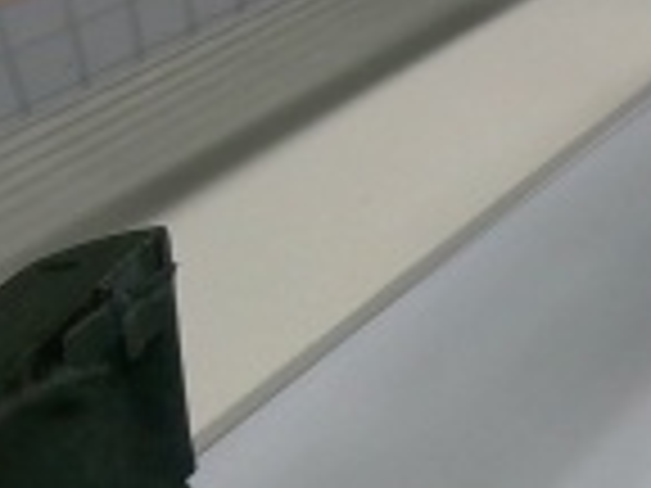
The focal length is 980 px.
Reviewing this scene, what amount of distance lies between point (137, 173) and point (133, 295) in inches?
11.36

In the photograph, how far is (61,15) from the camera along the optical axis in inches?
18.29

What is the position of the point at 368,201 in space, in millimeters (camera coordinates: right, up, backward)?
(16, 16, -360)

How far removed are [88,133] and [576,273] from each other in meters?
0.189

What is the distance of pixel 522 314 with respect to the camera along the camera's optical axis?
0.339 m

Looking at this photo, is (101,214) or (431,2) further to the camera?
(431,2)

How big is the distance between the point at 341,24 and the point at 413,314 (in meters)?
0.157

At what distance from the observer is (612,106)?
0.397m

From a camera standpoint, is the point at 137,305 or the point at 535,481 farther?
the point at 535,481

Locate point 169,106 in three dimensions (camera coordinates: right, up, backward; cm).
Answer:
(-5.8, 5.4, -40.0)

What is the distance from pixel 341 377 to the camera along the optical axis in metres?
0.324

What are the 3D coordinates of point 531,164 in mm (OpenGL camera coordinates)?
(79, 31, -373)

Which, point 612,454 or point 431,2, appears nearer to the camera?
point 612,454

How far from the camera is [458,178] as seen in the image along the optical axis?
0.368 meters

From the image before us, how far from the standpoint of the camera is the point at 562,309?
33.9 centimetres

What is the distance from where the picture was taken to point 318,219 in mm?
355

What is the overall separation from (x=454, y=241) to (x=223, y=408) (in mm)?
103

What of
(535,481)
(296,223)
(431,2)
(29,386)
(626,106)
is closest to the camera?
(29,386)

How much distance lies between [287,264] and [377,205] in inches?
1.64

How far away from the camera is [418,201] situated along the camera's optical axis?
1.181 ft

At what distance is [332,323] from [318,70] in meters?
0.134

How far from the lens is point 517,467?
0.297 metres

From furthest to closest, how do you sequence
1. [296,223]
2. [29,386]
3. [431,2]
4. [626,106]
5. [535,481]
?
[431,2], [626,106], [296,223], [535,481], [29,386]
